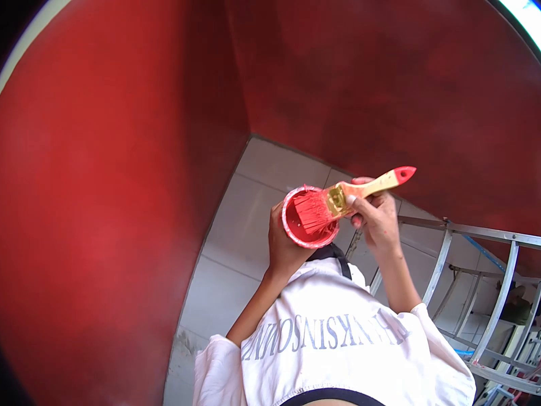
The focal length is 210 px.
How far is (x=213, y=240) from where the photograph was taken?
4.297ft

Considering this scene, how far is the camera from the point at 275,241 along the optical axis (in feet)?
1.105

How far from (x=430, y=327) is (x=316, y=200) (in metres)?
0.275

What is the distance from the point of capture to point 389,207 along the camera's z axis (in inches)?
10.71

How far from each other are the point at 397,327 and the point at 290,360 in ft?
0.485

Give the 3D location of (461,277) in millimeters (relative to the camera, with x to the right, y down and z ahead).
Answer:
(1461, 566, 1019)

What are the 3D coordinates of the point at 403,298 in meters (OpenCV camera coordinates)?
(0.226, 0.164, 0.279)

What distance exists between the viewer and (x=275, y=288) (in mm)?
353

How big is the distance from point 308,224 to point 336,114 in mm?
714

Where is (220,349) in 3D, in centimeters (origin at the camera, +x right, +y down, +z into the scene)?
(-9.3, 25.1, 28.9)

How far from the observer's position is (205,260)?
4.263 feet

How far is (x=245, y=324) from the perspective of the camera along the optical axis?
0.359 metres

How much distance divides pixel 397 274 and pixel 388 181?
0.491ft

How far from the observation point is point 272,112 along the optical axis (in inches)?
39.72

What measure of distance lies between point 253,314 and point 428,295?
2.037 feet

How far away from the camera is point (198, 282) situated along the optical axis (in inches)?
49.98

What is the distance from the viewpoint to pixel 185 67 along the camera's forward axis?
521mm

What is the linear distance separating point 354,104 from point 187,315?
159.3 centimetres
